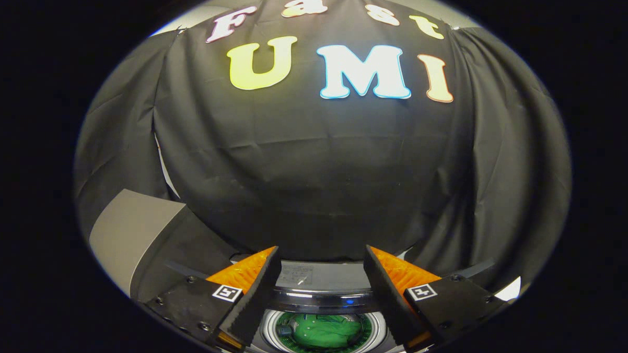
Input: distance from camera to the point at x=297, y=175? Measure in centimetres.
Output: 76.2 cm.
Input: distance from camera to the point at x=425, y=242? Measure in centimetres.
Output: 84.0 cm.
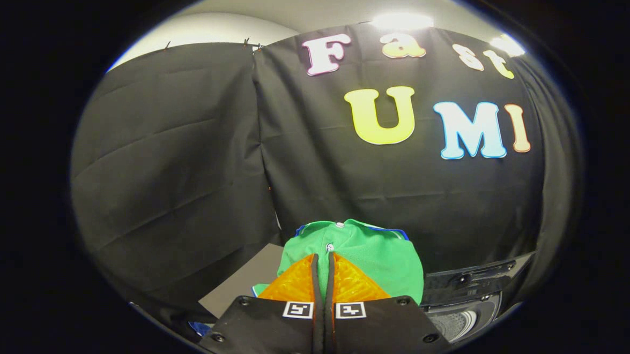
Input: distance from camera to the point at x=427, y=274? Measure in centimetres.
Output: 75.1 cm.
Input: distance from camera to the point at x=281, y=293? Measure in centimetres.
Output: 7.5 cm.
